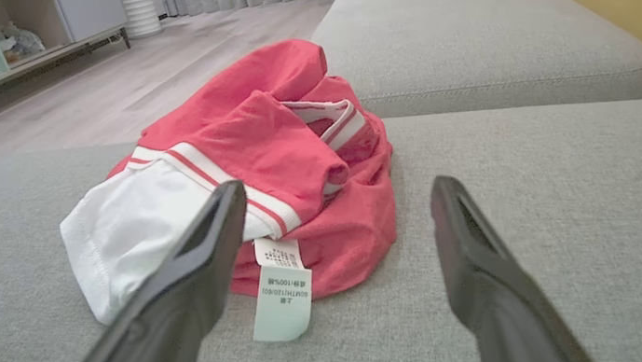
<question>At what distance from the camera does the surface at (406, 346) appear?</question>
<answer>20.7 cm</answer>
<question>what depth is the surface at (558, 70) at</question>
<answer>57.2 cm</answer>
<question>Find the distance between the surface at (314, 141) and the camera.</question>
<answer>27.0 cm</answer>
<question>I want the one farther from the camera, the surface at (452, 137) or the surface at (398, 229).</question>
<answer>the surface at (452, 137)</answer>
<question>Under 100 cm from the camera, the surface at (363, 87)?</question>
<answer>yes</answer>
